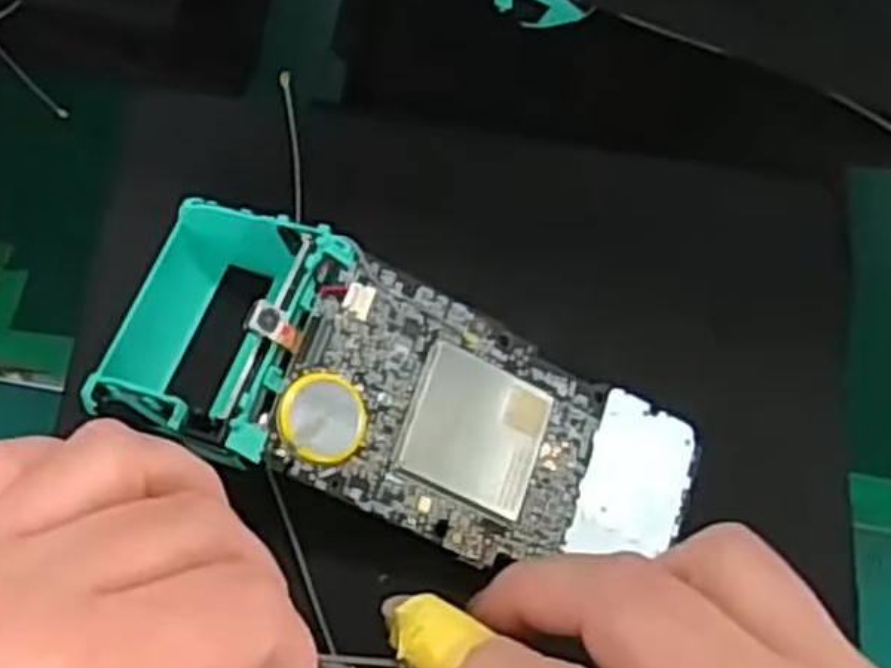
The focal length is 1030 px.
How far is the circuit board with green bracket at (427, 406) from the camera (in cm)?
31.4
